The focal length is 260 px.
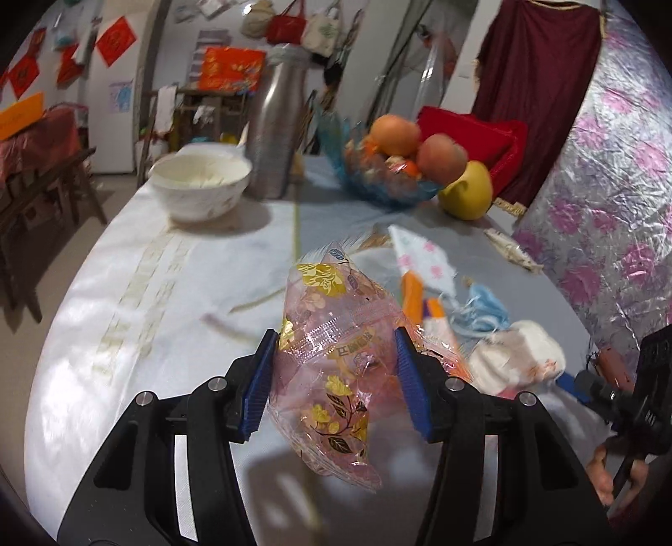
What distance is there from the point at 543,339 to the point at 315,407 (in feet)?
0.747

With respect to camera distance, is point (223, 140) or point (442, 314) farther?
point (223, 140)

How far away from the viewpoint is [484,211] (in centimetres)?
46.5

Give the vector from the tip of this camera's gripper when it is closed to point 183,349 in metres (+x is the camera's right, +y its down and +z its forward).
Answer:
(-0.102, 0.018, 0.014)

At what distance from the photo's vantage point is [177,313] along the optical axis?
6.40 inches

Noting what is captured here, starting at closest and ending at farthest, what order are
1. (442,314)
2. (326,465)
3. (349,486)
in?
(326,465)
(349,486)
(442,314)

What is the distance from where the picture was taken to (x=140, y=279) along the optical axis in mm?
170

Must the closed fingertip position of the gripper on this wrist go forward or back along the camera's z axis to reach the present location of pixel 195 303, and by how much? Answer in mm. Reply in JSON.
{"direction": "forward", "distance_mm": 44}

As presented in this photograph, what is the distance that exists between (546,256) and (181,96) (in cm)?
214.5

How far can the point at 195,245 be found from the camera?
0.220m

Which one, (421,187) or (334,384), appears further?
(421,187)

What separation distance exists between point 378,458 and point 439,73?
158.6cm

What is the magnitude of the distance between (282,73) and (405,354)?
311 millimetres

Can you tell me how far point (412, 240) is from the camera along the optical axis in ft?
1.056

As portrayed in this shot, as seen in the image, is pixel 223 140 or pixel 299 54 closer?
pixel 299 54

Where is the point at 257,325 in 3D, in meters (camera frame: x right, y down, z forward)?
(-0.057, 0.040, 0.178)

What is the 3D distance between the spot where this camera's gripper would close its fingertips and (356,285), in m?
0.029

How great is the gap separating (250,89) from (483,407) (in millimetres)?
1930

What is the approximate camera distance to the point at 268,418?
0.130m

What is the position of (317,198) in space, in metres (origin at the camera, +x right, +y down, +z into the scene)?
(-0.028, -0.102, 0.365)

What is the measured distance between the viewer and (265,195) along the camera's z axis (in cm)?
32.5

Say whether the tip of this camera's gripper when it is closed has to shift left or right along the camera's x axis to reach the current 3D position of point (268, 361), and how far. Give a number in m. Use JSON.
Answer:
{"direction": "left", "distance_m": 0.028}

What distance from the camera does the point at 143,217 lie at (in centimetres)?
22.8

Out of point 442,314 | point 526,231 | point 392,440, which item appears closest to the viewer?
point 392,440

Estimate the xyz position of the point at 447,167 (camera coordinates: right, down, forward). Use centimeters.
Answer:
(16.7, -15.4, 34.5)

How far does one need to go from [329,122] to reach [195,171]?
0.699 ft

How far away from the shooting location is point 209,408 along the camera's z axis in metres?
0.061
